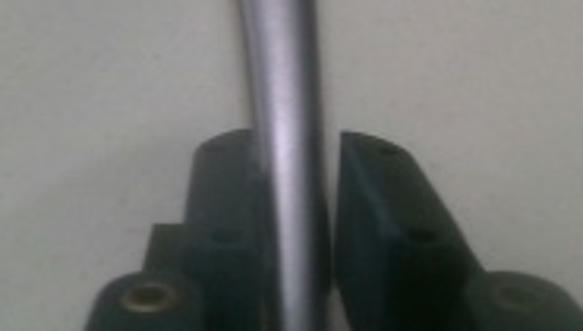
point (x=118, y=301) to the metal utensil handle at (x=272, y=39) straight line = 2.2 inches
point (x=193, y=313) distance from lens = 2.6 inches
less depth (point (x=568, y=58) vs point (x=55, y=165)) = Point (x=55, y=165)
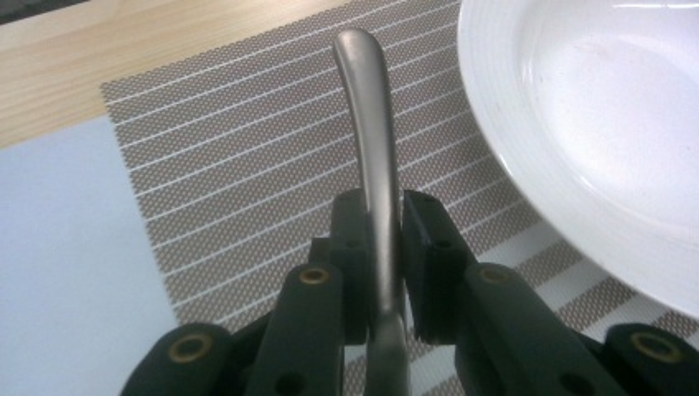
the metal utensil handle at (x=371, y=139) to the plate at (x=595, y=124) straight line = 5.2 inches
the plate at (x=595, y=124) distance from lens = 6.7 inches
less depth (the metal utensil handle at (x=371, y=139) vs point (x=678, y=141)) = The metal utensil handle at (x=371, y=139)
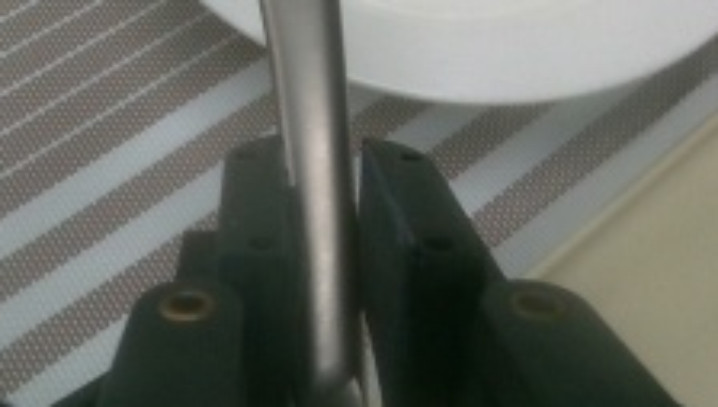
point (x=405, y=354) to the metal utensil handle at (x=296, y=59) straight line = 1.8 inches
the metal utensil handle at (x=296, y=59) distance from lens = 4.0 inches
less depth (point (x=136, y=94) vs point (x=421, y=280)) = Point (x=421, y=280)
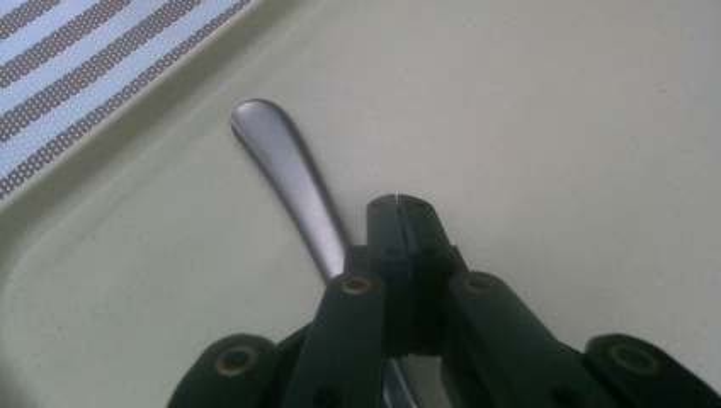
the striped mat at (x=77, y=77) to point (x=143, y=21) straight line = 1.3 inches
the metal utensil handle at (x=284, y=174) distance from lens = 4.7 inches
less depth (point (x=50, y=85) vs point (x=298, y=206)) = Point (x=298, y=206)
